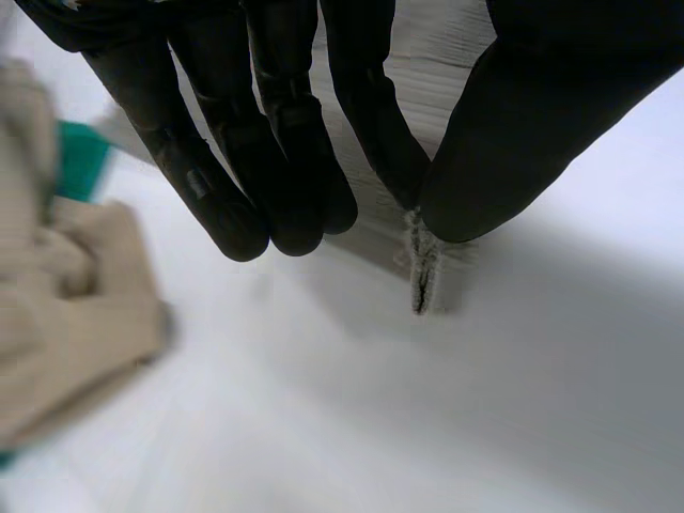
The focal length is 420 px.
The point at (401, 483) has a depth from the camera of 18.4 centimetres.
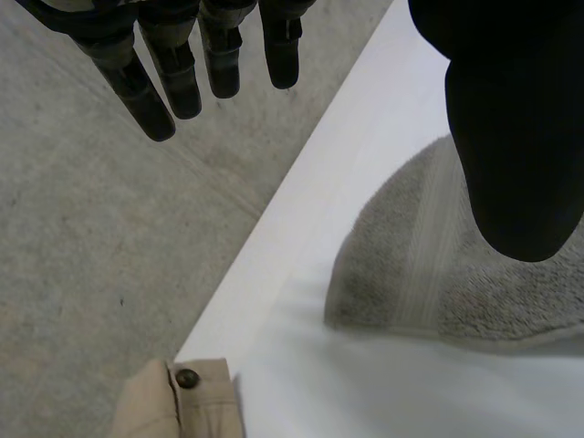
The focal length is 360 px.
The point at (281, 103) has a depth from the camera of 60.6 centimetres.
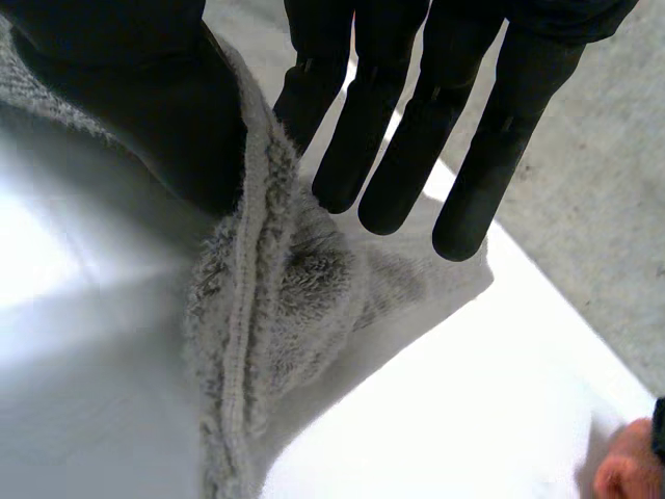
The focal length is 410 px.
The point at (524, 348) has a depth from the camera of 33.9 centimetres.
